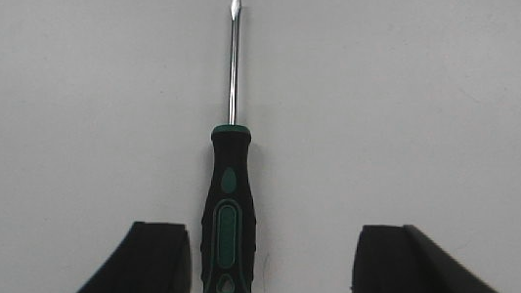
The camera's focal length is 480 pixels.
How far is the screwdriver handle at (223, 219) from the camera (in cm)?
27.2
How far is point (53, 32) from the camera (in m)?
0.35
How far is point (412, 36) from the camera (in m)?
0.33
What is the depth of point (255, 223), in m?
0.28
